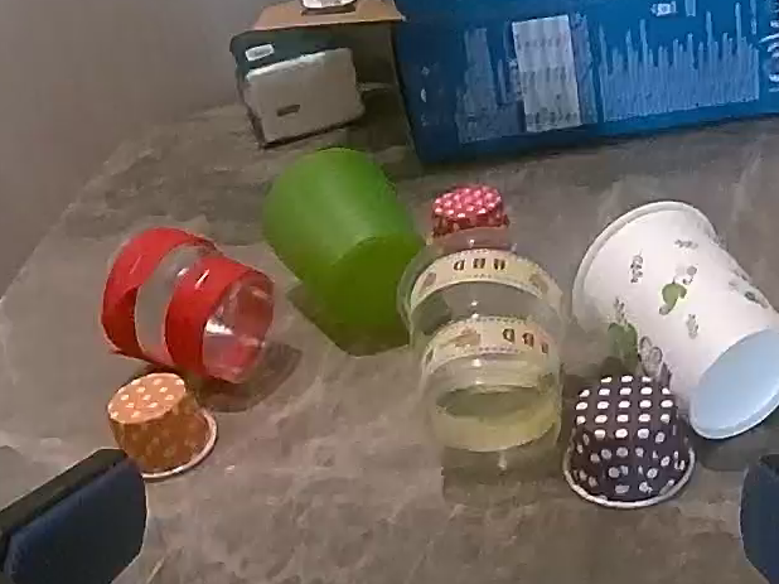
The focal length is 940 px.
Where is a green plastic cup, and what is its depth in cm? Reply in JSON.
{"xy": [333, 218], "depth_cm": 44.2}
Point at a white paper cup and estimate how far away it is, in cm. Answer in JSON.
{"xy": [656, 280], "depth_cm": 34.5}
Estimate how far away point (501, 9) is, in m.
0.568
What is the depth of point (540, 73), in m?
0.589
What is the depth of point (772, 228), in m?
0.474
